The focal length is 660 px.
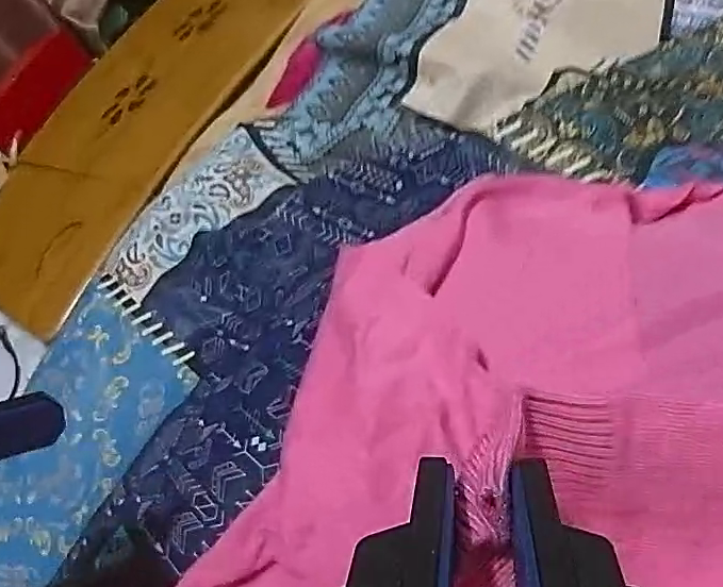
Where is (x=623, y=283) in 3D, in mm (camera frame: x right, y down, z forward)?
(91, -4, 216)

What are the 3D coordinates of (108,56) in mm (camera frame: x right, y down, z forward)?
(-356, -322, 818)

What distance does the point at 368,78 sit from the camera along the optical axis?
47.3cm

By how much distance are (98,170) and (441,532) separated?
641mm

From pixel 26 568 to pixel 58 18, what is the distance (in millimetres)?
1627

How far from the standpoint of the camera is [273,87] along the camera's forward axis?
53.1 cm

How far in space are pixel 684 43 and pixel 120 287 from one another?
0.38m

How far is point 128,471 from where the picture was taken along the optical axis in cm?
31.7

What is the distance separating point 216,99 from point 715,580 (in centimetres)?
59.0

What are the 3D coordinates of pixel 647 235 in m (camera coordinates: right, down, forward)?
(0.105, -0.022, 0.227)

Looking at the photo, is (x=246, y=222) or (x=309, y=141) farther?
(x=309, y=141)

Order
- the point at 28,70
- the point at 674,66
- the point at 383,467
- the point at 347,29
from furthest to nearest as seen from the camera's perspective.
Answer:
1. the point at 28,70
2. the point at 347,29
3. the point at 674,66
4. the point at 383,467

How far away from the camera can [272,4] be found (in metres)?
0.69

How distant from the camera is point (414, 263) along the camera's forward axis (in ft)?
0.88

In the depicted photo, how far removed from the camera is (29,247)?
25.06 inches

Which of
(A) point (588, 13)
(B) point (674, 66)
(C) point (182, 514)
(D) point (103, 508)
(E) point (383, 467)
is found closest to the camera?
(E) point (383, 467)

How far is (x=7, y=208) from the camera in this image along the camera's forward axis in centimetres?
71.3

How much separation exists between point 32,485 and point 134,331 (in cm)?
11.6

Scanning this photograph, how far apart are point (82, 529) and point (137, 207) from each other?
1.049 feet

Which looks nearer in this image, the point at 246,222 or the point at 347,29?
the point at 246,222

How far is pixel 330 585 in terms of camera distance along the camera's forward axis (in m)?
0.20

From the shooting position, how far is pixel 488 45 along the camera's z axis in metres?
0.46
